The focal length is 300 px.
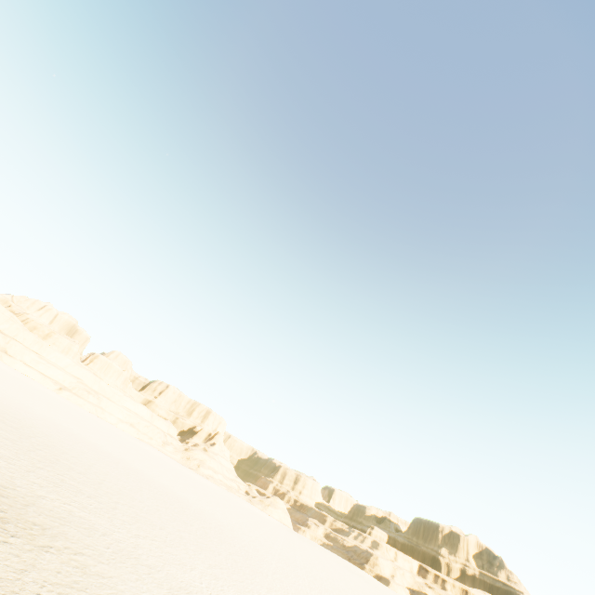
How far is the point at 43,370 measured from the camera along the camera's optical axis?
72.5 m

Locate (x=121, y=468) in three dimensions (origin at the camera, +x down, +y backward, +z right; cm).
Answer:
(1373, -2394, -1418)

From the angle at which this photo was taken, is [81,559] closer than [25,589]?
No

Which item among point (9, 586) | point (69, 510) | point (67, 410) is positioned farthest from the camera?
point (67, 410)

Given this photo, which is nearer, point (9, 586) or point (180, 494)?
point (9, 586)

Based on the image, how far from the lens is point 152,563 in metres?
9.64

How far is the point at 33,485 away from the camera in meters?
10.3

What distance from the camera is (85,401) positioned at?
73.1m

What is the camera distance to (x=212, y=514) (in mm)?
27719

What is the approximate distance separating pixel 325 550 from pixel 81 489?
2967 inches

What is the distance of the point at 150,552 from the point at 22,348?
8554 centimetres

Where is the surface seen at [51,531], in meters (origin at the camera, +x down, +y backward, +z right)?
(6.26, -7.97, -6.59)

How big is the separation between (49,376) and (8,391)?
54036 millimetres

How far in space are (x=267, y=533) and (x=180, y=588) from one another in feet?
125

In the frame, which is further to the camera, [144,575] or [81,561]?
[144,575]

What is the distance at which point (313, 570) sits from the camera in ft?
99.3

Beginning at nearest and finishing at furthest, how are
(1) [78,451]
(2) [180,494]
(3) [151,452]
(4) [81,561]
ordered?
(4) [81,561] → (1) [78,451] → (2) [180,494] → (3) [151,452]

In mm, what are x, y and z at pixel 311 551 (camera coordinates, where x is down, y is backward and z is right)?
(45058, -52719, 2554)

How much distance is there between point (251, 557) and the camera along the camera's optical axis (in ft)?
63.1

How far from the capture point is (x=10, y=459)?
11453 mm

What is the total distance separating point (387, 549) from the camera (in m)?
77.7

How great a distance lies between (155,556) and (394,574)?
84.6 metres

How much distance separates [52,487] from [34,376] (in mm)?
79120
